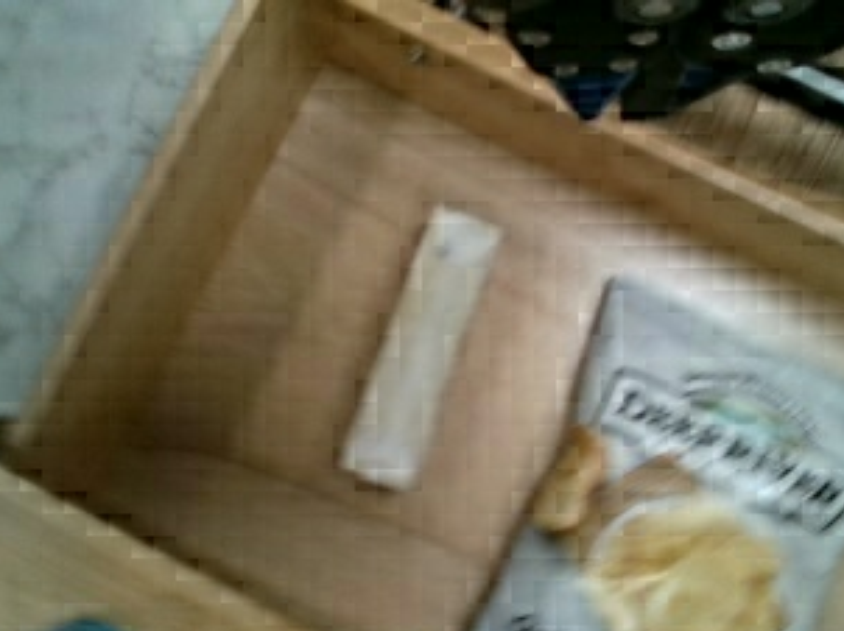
1. How wide is the butter, so I know how far to open the claw?
1.2 in
2. What is the direct line distance between the wooden drawer @ [188, 208] and the butter @ [420, 347]?
4.2 in
3. what depth is the butter at
14.0 in
4. How long do you think the butter is?
4.6 in
